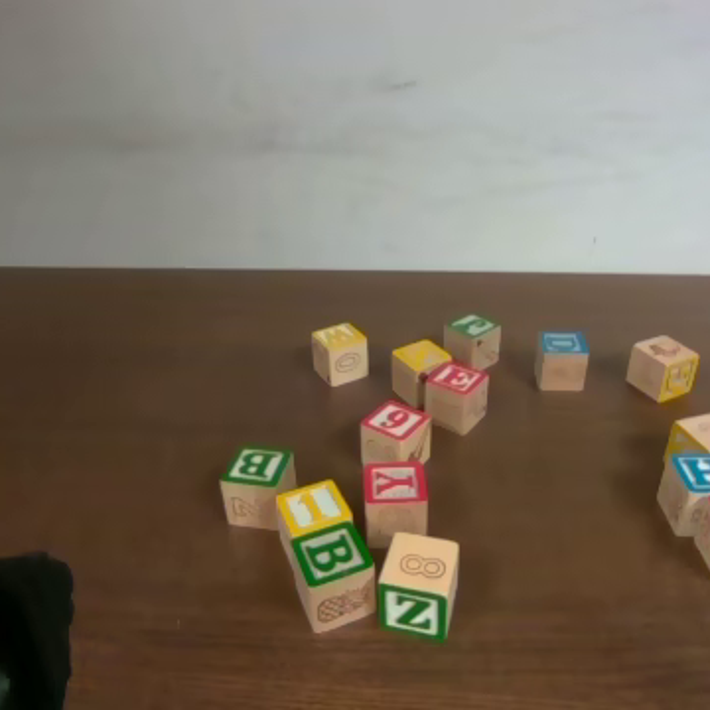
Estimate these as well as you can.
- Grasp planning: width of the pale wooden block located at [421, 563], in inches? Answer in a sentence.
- From the image, the width of the pale wooden block located at [421, 563] is estimated at 1.3 inches.
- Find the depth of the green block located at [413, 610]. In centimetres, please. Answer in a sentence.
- The green block located at [413, 610] sits 26.8 centimetres from the camera.
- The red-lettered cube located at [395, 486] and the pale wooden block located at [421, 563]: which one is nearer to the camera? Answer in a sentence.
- The nearer to the camera, of the red-lettered cube located at [395, 486] and the pale wooden block located at [421, 563], is the pale wooden block.
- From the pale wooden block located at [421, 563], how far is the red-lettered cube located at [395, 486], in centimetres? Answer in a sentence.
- The distance from the pale wooden block located at [421, 563] to the red-lettered cube located at [395, 486] is 4.9 centimetres.
